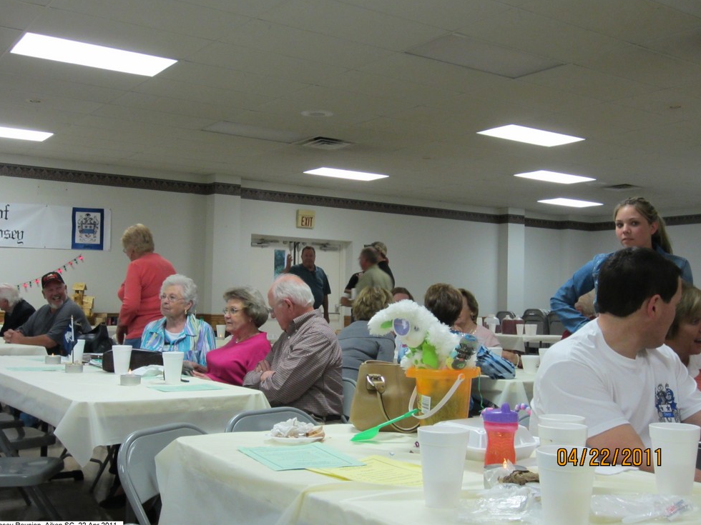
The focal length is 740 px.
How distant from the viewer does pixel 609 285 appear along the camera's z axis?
2031 millimetres

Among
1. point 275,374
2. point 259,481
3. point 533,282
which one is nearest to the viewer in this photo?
point 259,481

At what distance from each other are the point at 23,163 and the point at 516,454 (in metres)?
9.40

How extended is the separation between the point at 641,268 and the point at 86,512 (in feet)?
10.2

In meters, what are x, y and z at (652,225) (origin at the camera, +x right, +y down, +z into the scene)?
(1.42, -0.17, 3.46)

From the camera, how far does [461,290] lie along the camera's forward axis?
5474 mm

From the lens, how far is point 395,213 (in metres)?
13.2

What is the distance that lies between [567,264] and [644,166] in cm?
621

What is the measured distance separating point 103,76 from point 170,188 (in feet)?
16.2

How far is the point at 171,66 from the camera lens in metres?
5.75

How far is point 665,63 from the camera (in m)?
5.43

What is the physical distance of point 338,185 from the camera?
1178 cm

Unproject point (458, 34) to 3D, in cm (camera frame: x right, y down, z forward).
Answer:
(72, -152, 493)

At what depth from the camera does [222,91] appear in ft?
21.1

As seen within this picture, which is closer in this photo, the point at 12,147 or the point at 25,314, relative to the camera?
the point at 25,314

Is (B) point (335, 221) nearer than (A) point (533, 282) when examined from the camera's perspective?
Yes

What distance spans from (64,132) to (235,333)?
5.19m

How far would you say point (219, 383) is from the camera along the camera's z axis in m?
3.45

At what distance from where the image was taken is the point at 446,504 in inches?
53.3

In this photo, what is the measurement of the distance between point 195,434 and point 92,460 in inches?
109

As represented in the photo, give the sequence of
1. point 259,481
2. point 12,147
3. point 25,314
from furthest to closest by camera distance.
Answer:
point 12,147 → point 25,314 → point 259,481

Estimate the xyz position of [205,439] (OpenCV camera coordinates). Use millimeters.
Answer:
(-388, 475, 1975)

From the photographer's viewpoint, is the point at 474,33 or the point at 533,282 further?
the point at 533,282
